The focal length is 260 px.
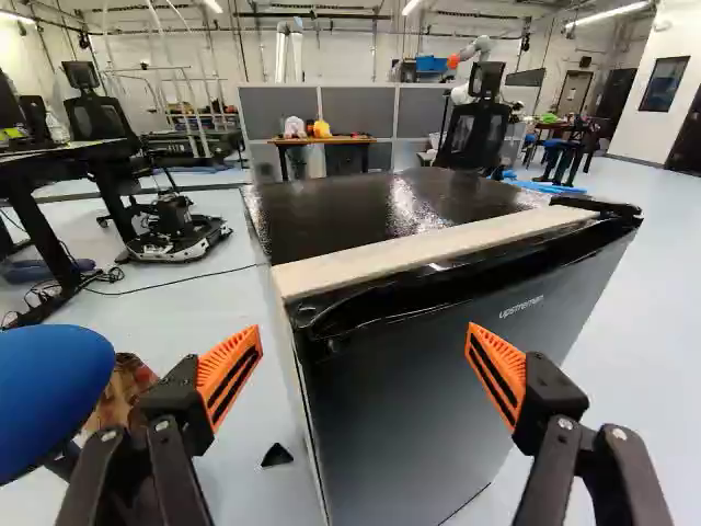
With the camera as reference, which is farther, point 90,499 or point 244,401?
point 244,401

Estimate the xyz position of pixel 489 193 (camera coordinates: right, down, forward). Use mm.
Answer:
(204, -129, 418)

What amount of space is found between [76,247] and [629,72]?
950.6 centimetres

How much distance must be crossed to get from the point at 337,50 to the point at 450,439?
7.682m

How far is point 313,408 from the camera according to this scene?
20.4 centimetres

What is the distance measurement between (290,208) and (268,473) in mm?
795

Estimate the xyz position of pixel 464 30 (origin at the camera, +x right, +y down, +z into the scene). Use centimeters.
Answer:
(238.0, -561.4, 590.3)

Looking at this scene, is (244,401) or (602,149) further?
(602,149)

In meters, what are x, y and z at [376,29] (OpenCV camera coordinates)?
(0.327, -5.493, 5.780)

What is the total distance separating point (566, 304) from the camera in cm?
32.6

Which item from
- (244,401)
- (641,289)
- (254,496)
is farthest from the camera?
(641,289)

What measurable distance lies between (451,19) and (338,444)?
8.418 metres

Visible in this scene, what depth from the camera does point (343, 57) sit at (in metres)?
5.961

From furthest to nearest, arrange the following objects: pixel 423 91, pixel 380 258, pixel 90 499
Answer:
pixel 423 91, pixel 380 258, pixel 90 499

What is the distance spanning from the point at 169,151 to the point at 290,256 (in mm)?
5593

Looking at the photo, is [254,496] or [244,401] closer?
[254,496]

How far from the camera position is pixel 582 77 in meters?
5.950

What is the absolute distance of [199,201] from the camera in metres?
3.128

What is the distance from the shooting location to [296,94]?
2.649 meters

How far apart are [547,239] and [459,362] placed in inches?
6.06

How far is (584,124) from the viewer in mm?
4180

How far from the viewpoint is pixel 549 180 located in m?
3.483

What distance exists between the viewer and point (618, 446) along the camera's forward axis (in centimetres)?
9.3
